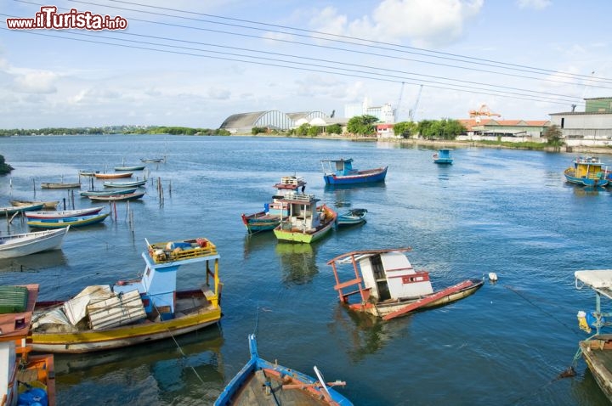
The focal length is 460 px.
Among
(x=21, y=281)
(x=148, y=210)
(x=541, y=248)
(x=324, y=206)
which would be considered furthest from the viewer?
(x=148, y=210)

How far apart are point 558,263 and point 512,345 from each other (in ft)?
43.1

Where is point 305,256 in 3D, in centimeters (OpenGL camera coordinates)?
(-3, -366, -3175)

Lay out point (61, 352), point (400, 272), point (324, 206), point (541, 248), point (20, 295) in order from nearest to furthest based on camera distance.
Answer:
point (20, 295)
point (61, 352)
point (400, 272)
point (541, 248)
point (324, 206)

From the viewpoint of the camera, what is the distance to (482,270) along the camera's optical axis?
2830 centimetres

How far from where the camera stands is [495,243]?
1363 inches

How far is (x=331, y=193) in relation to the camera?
2425 inches

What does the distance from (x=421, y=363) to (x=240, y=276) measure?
12.8 metres

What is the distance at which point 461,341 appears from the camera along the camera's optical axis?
64.2ft

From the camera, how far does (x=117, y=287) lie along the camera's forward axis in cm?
1972

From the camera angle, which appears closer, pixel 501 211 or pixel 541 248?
pixel 541 248

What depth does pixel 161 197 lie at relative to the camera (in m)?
52.1

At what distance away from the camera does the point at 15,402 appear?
11.7 metres

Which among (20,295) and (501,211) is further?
(501,211)

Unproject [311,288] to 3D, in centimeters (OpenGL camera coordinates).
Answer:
(31, -474, -2561)

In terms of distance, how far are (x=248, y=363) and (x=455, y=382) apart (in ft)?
25.1

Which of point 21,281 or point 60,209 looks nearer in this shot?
point 21,281

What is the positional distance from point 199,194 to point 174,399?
44210 millimetres

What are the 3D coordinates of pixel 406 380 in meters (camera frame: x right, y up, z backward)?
(3.66, -6.47, -16.75)

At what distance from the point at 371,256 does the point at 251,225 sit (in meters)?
16.2

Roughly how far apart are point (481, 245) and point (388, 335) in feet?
55.2

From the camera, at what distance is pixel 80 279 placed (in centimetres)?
2653

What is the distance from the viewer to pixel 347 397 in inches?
622
